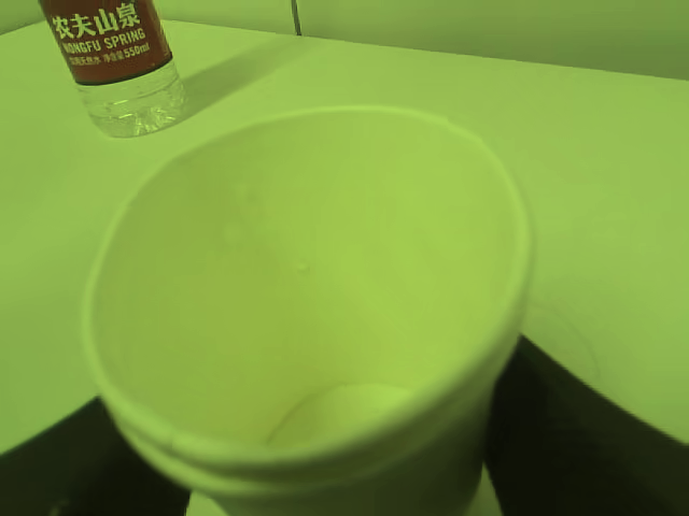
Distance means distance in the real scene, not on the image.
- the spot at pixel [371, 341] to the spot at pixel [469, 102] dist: 21 centimetres.
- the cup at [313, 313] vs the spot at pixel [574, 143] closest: The cup at [313, 313].
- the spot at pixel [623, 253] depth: 20 centimetres.
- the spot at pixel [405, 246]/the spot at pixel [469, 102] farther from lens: The spot at pixel [469, 102].
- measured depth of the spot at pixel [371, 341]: 15 centimetres.
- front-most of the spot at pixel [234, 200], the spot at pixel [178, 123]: The spot at pixel [234, 200].
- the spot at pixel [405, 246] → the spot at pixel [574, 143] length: 18 centimetres.
